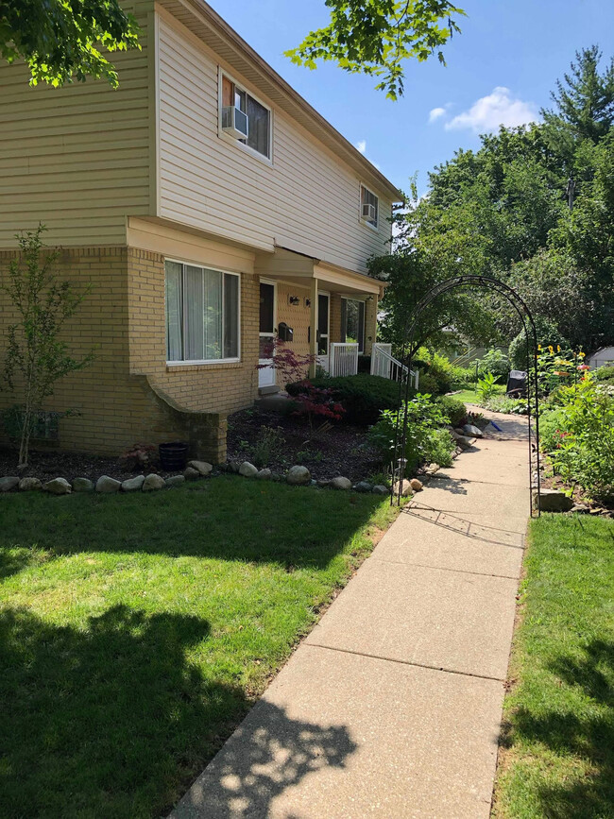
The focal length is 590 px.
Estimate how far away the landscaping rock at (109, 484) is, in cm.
670.3
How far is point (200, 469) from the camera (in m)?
7.354
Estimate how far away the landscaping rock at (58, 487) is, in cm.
665.2
